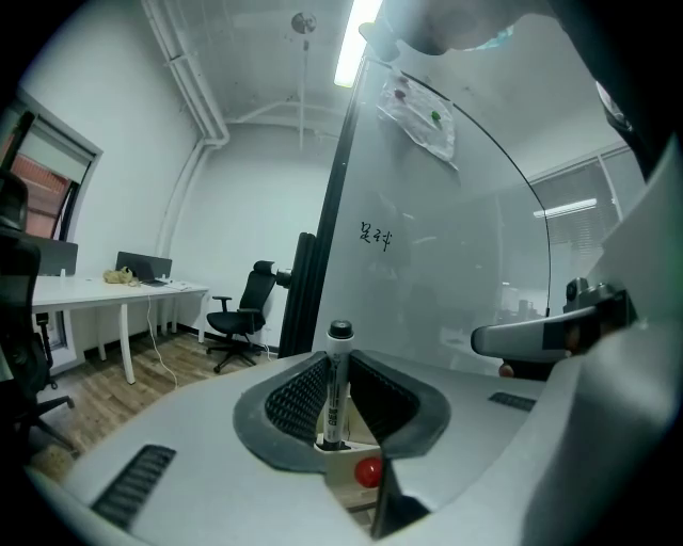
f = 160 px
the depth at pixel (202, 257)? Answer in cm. 174 centimetres
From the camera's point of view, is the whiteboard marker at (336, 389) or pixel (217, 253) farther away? Pixel (217, 253)
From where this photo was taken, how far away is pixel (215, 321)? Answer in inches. 56 inches
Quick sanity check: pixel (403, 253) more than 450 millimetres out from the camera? Nope
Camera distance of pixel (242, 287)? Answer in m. 1.88 metres
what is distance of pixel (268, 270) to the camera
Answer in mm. 1882 millimetres
